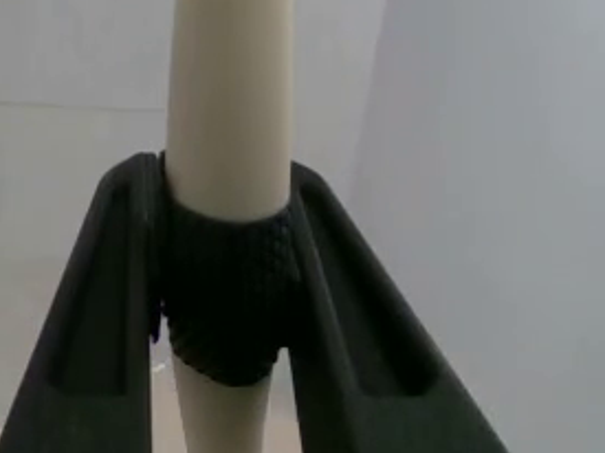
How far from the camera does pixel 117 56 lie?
27.66 inches

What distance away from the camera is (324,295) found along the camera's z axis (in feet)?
0.28

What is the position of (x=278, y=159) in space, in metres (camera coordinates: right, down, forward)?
(-0.003, -0.008, 0.090)

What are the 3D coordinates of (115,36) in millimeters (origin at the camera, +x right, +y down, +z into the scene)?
(-184, -187, 691)

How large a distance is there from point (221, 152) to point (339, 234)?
0.02m

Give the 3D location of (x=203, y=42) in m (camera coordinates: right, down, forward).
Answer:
(-0.012, -0.021, 0.084)

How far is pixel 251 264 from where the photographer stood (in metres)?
0.09

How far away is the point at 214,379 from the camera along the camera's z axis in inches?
3.95

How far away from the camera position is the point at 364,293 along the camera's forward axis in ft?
0.29

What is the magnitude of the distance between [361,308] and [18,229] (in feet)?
2.03

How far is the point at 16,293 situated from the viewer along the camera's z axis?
0.66 m

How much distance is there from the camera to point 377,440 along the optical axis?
0.07m

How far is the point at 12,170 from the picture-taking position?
617 mm

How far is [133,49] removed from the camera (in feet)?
2.37
